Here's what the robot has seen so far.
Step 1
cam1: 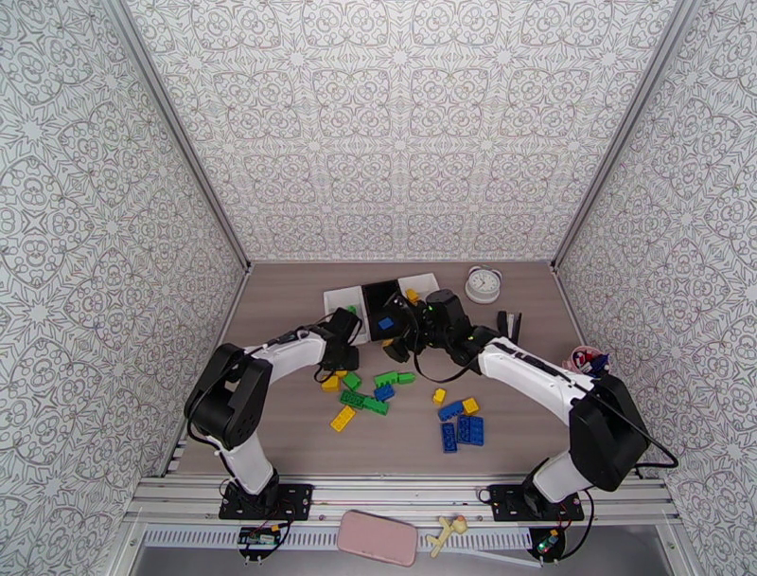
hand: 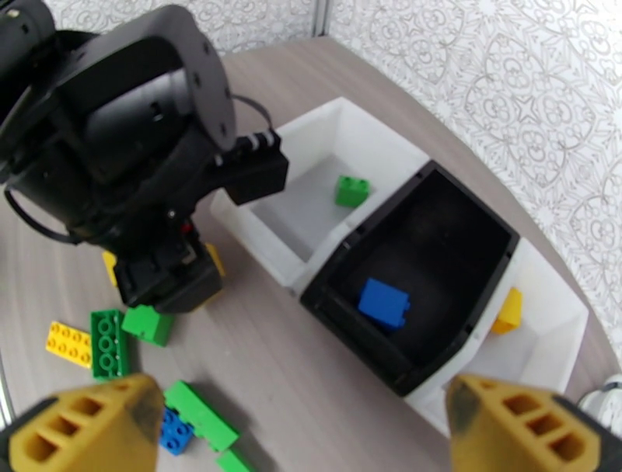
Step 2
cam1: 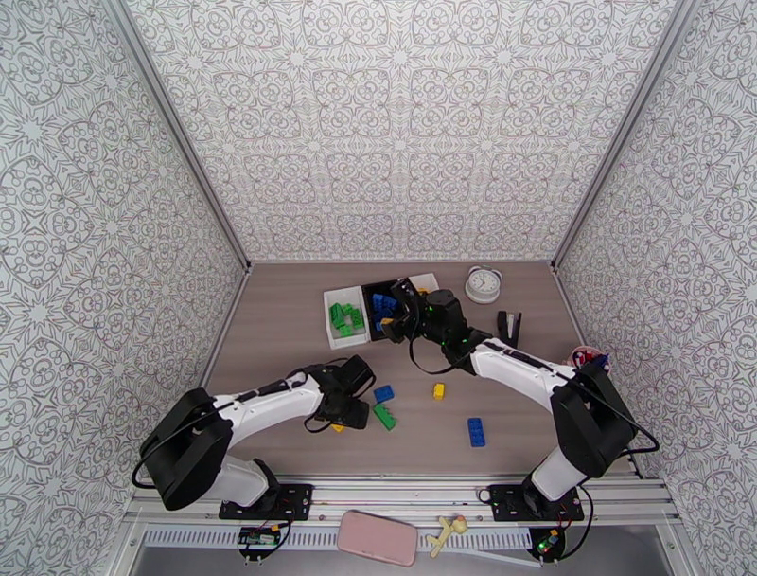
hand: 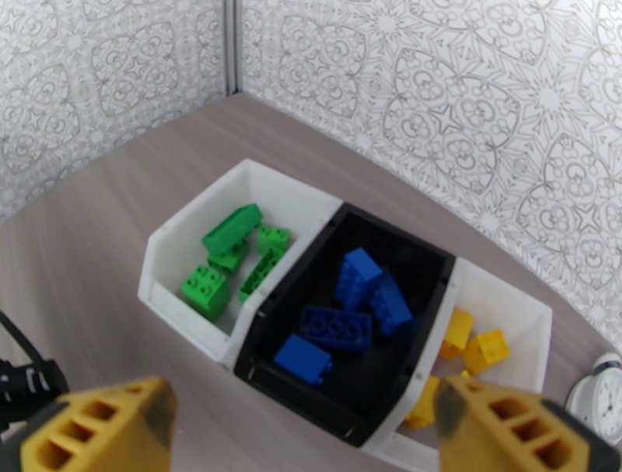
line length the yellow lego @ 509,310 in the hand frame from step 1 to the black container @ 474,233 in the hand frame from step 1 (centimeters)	9
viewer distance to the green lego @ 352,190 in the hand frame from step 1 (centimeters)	33
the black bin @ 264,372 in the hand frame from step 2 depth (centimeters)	23
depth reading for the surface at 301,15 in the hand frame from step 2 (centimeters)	46
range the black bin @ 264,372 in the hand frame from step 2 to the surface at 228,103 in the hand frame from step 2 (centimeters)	54
